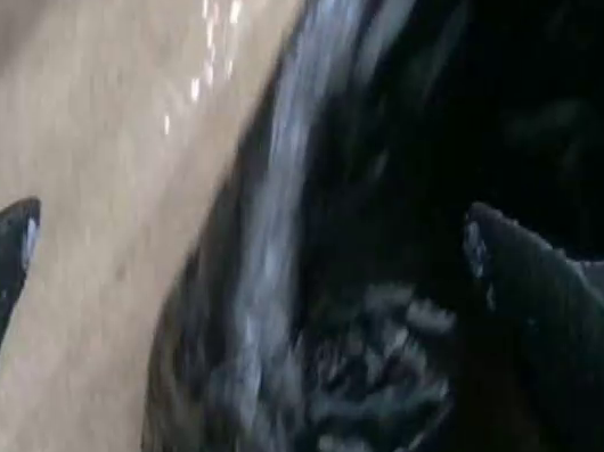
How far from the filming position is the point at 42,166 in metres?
0.335

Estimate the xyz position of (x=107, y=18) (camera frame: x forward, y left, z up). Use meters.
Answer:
(0.390, 0.143, 0.115)

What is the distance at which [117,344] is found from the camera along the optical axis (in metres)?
0.329

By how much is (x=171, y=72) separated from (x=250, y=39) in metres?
0.066

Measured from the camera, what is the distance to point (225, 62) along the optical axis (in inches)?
15.92

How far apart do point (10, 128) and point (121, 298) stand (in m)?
0.111

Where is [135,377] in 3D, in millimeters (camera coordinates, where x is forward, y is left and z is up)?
(329, 102, -70)

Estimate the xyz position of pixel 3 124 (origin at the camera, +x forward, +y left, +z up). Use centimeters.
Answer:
(33.3, 19.2, 5.0)

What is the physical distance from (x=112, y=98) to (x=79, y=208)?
6.5 cm

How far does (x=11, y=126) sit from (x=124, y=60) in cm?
8.6

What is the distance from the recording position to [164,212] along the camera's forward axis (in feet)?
1.176

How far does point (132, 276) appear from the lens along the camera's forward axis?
0.341 m

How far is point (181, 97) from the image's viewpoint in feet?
1.259

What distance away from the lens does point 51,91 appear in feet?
1.159

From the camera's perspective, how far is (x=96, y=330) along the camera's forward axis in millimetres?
326

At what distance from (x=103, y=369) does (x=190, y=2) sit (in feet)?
0.714

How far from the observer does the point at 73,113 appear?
0.352 m
